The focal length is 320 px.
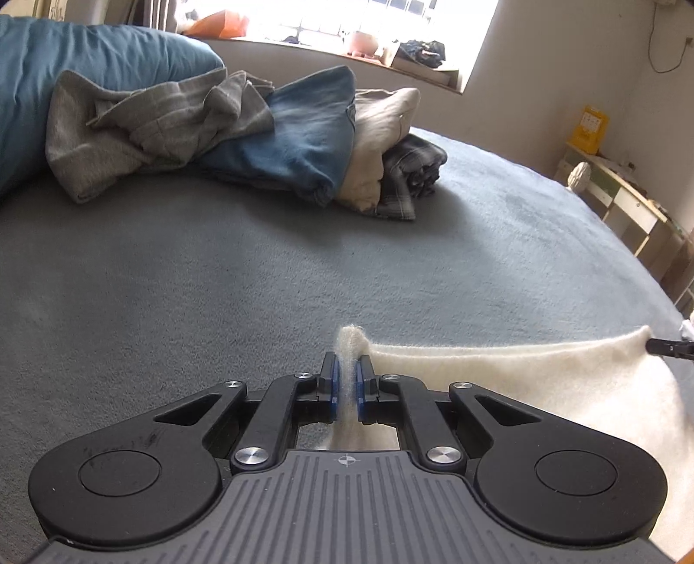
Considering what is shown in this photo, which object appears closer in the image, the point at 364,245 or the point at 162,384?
the point at 162,384

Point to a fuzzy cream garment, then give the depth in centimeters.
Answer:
(521, 382), 19.0 centimeters

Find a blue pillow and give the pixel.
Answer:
[87, 57]

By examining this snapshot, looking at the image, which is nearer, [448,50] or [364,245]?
[364,245]

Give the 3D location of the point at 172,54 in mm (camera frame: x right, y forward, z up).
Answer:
(-338, 440, 446)

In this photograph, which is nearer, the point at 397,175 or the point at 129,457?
the point at 129,457

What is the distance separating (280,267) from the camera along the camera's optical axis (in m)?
0.26

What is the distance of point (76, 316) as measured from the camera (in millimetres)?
165

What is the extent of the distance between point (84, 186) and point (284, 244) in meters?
0.22

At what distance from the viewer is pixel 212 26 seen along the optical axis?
41.52 inches

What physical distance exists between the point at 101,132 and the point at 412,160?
1.245 feet

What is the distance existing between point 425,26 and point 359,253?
222.0 centimetres

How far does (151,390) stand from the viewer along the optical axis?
0.503 ft

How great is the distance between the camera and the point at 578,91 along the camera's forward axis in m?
1.26

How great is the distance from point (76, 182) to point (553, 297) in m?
0.55

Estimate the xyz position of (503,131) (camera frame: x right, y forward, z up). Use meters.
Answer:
(0.839, 1.469, 0.830)

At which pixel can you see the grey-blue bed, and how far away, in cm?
(217, 282), 22.8 cm

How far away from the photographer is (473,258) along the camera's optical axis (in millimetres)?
353

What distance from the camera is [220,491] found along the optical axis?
1.93 inches

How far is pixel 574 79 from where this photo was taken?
1.22m
